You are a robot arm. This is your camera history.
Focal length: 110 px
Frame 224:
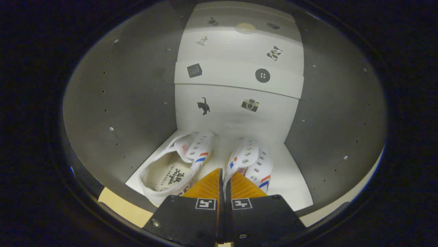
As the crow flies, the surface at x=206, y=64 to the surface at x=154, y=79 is 13.9 centimetres.
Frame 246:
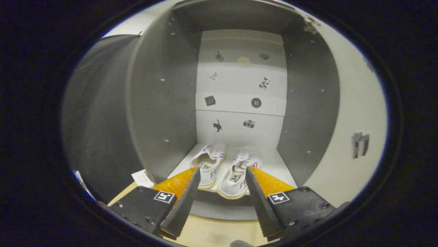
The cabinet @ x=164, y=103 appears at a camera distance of 23.0 centimetres.
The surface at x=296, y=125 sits 29.1 centimetres from the camera.
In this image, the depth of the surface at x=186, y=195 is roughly 8.2 centimetres.
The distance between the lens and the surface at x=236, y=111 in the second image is 42.1 centimetres.
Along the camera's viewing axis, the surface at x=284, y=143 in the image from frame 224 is 31.9 centimetres out.
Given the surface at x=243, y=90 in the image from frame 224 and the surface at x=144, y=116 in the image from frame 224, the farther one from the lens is the surface at x=243, y=90 in the image from frame 224.
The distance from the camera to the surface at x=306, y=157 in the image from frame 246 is 21.3 centimetres.
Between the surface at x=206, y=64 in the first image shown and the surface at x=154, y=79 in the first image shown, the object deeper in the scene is the surface at x=206, y=64 in the first image shown.
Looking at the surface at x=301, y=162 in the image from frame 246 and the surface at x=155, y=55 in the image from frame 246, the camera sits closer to the surface at x=155, y=55 in the image from frame 246.
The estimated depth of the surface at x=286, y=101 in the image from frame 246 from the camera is 37.4 centimetres.
